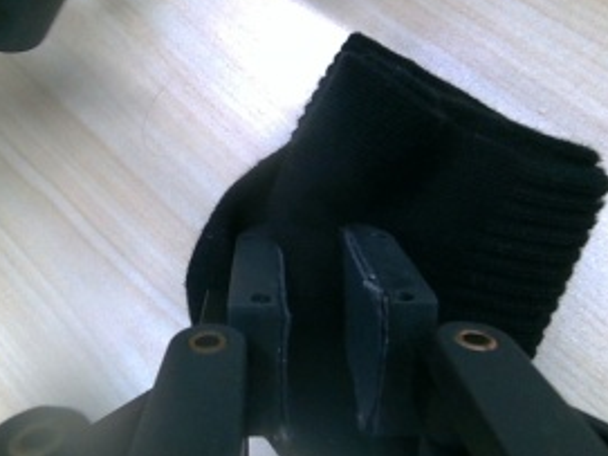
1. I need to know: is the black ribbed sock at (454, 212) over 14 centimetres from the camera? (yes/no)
no
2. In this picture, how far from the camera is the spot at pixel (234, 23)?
roughly 14.5 centimetres
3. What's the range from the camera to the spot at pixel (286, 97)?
roughly 14.0 centimetres
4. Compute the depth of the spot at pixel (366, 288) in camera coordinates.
roughly 8.0 centimetres
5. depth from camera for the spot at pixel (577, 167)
roughly 9.3 centimetres
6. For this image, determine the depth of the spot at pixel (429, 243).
roughly 9.8 centimetres
